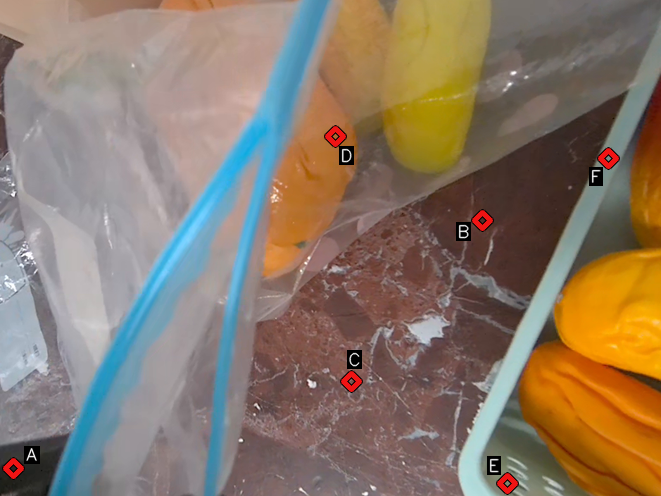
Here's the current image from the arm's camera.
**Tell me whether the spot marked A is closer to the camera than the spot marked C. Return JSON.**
{"value": true}

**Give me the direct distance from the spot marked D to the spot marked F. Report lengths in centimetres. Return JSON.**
{"value_cm": 10.3}

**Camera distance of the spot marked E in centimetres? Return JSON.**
{"value_cm": 22.8}

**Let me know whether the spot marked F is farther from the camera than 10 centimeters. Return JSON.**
{"value": true}

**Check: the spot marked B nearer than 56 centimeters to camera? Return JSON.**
{"value": true}

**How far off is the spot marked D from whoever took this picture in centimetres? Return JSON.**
{"value_cm": 23.4}

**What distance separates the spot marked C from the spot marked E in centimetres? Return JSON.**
{"value_cm": 10.4}

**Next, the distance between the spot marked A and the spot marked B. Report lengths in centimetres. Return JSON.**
{"value_cm": 26.4}

